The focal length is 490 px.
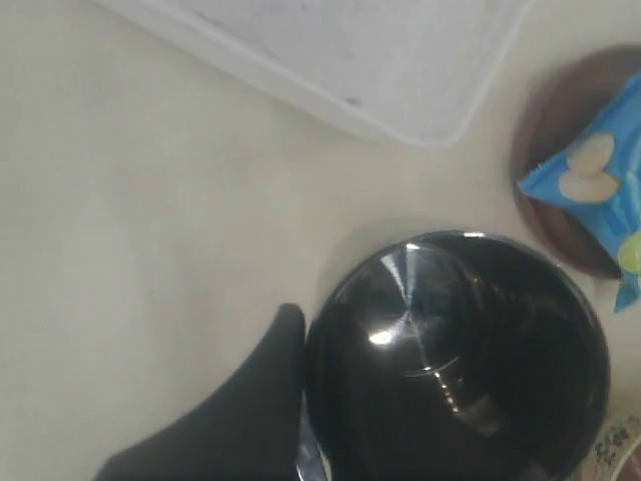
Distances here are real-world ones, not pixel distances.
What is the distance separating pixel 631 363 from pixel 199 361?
1.021 ft

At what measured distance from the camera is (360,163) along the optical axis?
1.054ft

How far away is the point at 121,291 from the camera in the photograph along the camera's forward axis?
299mm

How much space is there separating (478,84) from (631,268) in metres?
0.146

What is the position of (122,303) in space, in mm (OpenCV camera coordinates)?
(-118, 51, 299)

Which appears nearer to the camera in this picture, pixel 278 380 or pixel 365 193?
pixel 278 380

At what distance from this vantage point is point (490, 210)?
0.341 meters

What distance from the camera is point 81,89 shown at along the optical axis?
28.8 centimetres

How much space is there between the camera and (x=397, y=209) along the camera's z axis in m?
0.328

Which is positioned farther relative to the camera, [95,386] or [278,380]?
[95,386]

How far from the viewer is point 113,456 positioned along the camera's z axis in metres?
0.303

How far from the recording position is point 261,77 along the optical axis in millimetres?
305

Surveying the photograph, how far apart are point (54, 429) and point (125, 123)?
0.186m

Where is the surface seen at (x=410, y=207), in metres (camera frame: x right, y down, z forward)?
(0.061, -0.007, 0.330)

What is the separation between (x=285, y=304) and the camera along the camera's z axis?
31.8 centimetres

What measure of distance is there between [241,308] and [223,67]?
0.149 metres

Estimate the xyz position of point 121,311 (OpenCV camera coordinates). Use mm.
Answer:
(-119, 56, 299)

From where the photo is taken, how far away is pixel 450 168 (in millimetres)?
334

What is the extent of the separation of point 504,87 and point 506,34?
3.5cm

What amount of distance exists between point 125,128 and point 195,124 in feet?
0.132

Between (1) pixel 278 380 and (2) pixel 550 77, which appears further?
(2) pixel 550 77
